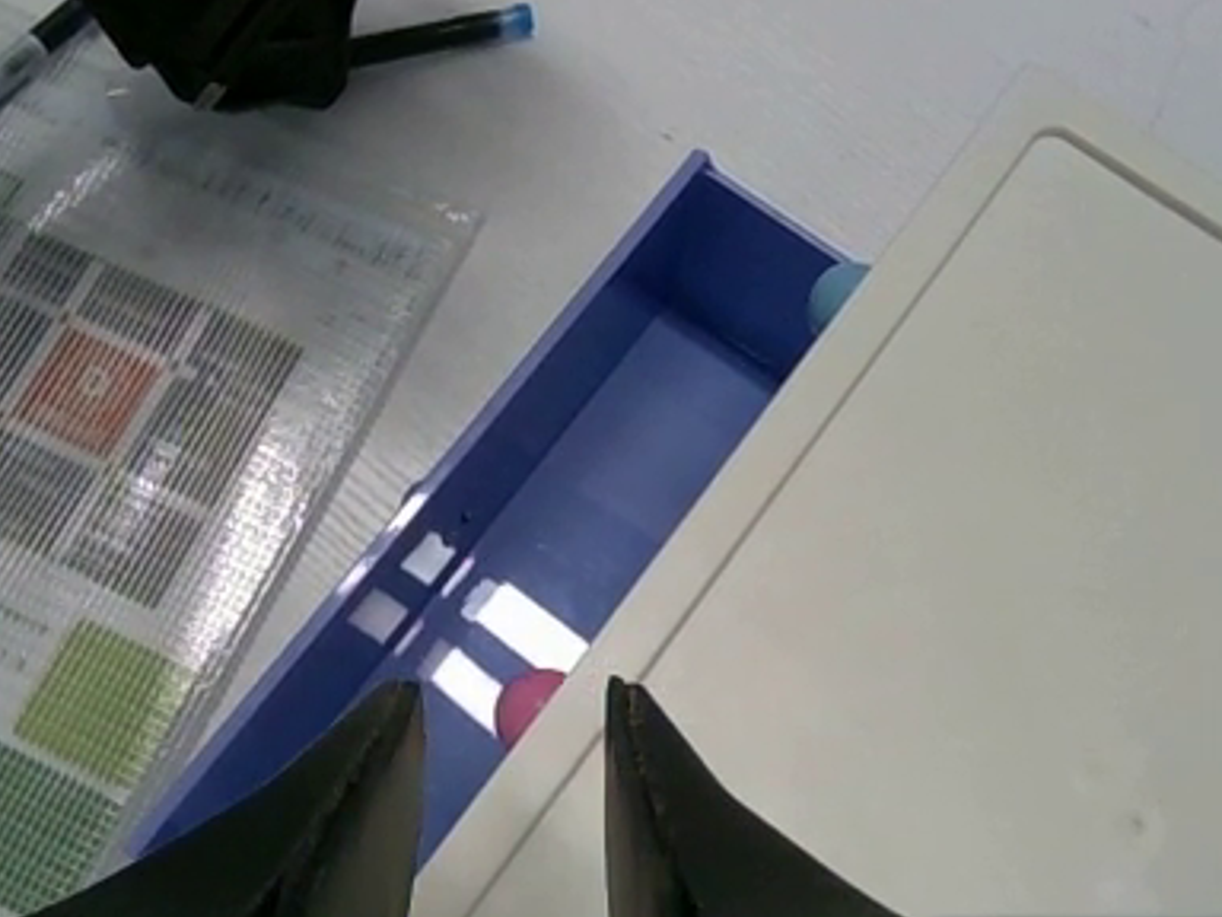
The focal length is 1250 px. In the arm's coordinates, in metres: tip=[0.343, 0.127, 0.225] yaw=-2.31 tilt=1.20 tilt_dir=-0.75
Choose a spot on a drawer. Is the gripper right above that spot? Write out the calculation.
Drawer: at (596, 431)
Where the gripper would land: (508, 779)
Error right in the picture ≈ 0.025 m
Error up in the picture ≈ 0.130 m
Picture right, in the arm's axes = (cos(yaw), sin(yaw)) = (cos(-2.31), sin(-2.31)) = (-0.674, -0.739)
Picture up, in the arm's axes = (-sin(yaw), cos(yaw)) = (0.739, -0.674)
Move = error right × picture right + error up × picture up = 0.025 × (-0.674, -0.739) + 0.130 × (0.739, -0.674) = (0.079, -0.106) m
Target = tip + move = (0.343, 0.127) + (0.079, -0.106) = (0.422, 0.021) m
Length of the move = √(0.079² + (-0.106)²) = 0.132 m
Lined up (within 0.02 m)? 0.132 ≥ 0.02, so no
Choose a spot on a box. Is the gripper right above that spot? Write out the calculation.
Box: at (1074, 622)
Where the gripper would land: (508, 779)
Error right in the picture ≈ 0.094 m
Error up in the picture ≈ 0.028 m
Picture right, in the arm's axes = (cos(yaw), sin(yaw)) = (cos(-2.31), sin(-2.31)) = (-0.674, -0.739)
Picture up, in the arm's axes = (-sin(yaw), cos(yaw)) = (0.739, -0.674)
Move = error right × picture right + error up × picture up = 0.094 × (-0.674, -0.739) + 0.028 × (0.739, -0.674) = (-0.043, -0.088) m
Target = tip + move = (0.343, 0.127) + (-0.043, -0.088) = (0.300, 0.039) m
Length of the move = √((-0.043)² + (-0.088)²) = 0.098 m
Lined up (within 0.02 m)? 0.098 ≥ 0.02, so no
